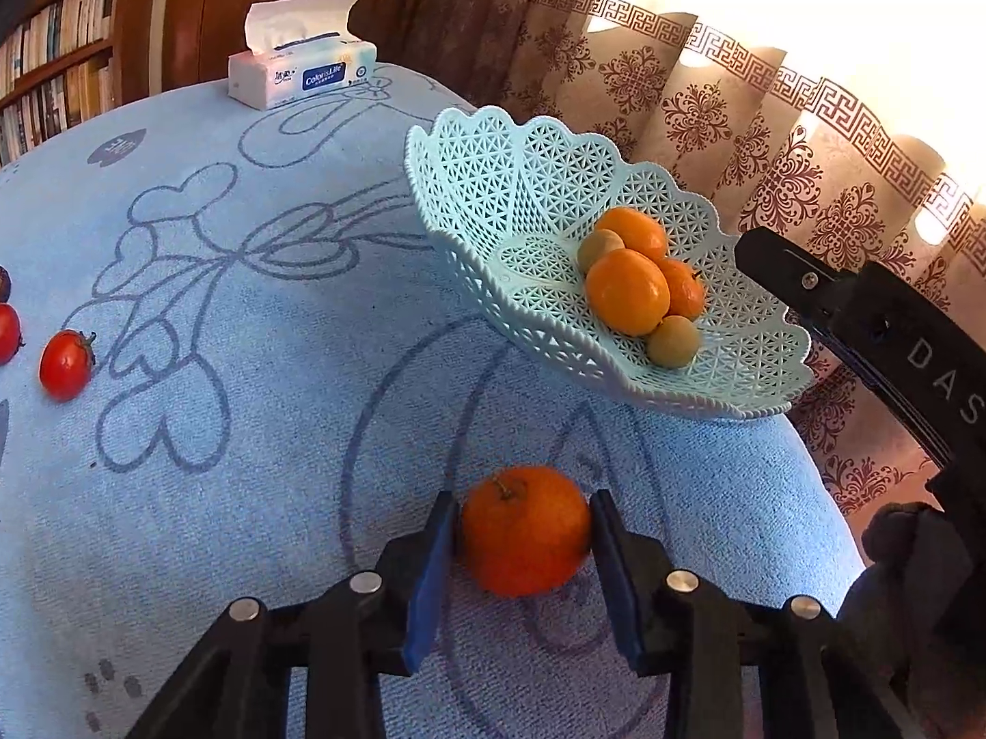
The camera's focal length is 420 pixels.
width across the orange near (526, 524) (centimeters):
3.5
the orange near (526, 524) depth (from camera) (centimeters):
10.4
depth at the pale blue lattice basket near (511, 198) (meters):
0.225
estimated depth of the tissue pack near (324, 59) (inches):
10.1
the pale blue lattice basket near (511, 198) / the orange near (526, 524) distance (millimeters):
191
